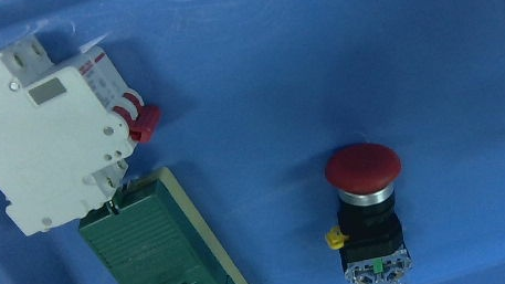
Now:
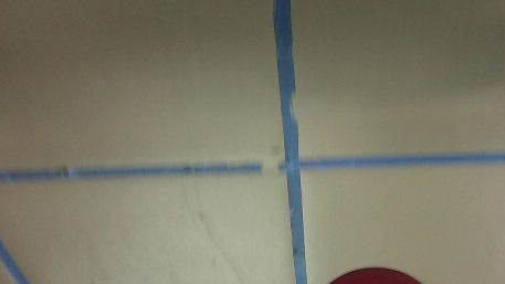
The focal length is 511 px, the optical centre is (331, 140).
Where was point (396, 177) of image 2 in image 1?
out of view
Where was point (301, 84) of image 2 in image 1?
out of view
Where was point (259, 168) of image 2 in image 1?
out of view
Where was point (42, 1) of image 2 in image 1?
out of view
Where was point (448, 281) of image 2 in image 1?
out of view
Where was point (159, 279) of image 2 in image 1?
out of view
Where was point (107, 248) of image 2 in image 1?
out of view
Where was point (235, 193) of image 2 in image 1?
out of view
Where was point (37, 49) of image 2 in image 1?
out of view
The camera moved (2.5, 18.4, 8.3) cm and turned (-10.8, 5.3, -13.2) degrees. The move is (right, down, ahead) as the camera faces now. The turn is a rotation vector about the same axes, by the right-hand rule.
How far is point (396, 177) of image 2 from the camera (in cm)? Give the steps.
In image 1: out of view, so can't triangulate
Estimated depth ≈ 38.1 cm
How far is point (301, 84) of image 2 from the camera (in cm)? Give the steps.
In image 1: out of view, so can't triangulate
Estimated depth ≈ 32.5 cm
